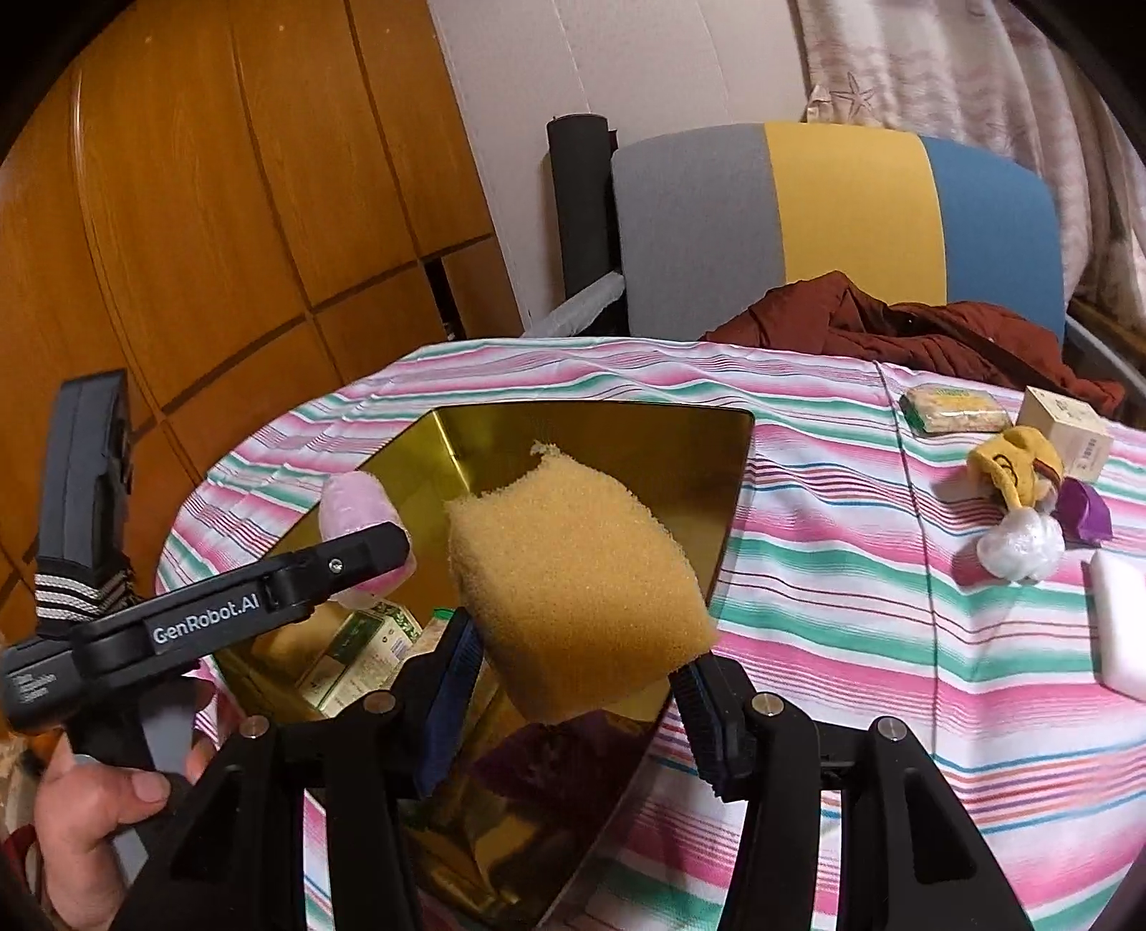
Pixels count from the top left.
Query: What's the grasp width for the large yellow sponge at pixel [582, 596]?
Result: approx. 4.7 cm
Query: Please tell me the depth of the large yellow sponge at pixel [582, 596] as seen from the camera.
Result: approx. 8.8 cm
